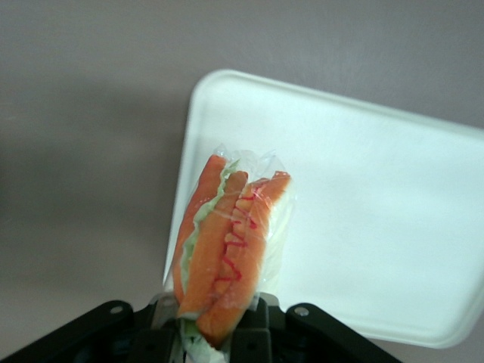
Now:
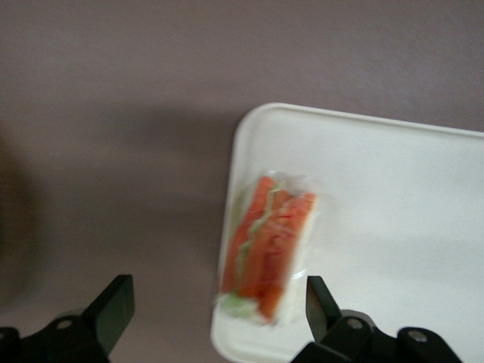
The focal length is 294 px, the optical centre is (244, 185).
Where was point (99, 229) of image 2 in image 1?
[51, 184]
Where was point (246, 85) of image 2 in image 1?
[202, 51]
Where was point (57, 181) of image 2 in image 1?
[4, 133]
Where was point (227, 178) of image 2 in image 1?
[181, 137]
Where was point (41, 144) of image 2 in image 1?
out of view
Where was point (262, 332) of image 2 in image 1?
hidden
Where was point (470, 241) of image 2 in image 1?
[381, 199]
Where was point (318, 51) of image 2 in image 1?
[266, 26]
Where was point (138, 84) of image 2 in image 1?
[95, 40]
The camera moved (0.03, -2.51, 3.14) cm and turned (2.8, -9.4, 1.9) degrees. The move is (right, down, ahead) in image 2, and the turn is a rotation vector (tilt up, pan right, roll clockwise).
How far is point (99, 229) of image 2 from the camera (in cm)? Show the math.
In image 1: (51, 184)
Lens distortion: small
Corrected for the turn = (51, 184) rotated by (-2.8, 9.4, -1.9) degrees = (114, 203)
Disparity in y = 203 - 229 = -26 px
Pixels from centre = 203 - 185 = 18 px
Depth = (focal length * move down - pixels from centre * move ahead) / disparity = (294 * (-2.51) - 18 * 3.14) / (-26) = (-737.94 - 56.52) / (-26) = -794.46 / (-26) = 30.6 cm
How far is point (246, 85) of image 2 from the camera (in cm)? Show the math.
In image 1: (202, 51)
Lens distortion: small
Corrected for the turn = (202, 51) rotated by (-2.8, 9.4, -1.9) degrees = (247, 70)
Disparity in y = 70 - 85 = -15 px
Pixels from centre = 70 - 185 = -115 px
Depth = (focal length * move down - pixels from centre * move ahead) / disparity = (294 * (-2.51) - (-115) * 3.14) / (-15) = (-737.94 - (-361.1)) / (-15) = -376.84 / (-15) = 25.1 cm
